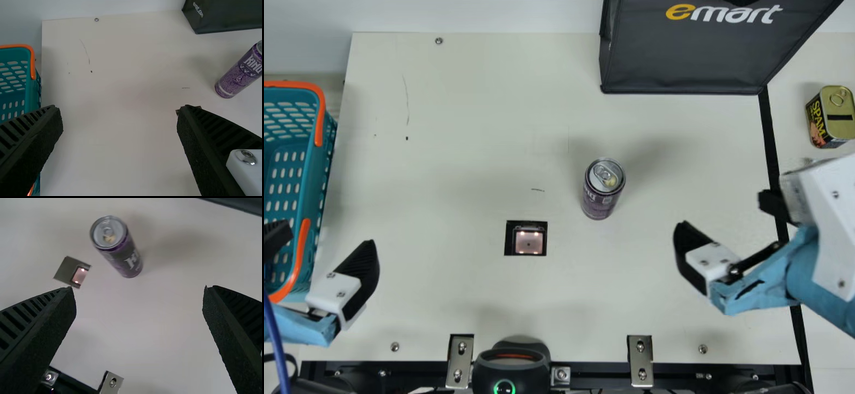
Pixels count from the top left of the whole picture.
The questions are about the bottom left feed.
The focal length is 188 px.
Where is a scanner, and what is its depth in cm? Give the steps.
Pixel: (66, 272)
Opposite edges: (66, 283), (78, 259)
Size in pixels = √((78 - 66)² + (283 - 259)²) = 27 px
True size ≈ 6.0 cm
Depth = focal length · true size / size in pixels = 188 · 6.0 / 27 = 41.8 cm
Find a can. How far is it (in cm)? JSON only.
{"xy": [117, 249], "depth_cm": 26.8}
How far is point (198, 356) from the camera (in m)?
0.35
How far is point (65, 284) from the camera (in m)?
0.41
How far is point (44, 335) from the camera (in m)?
0.08
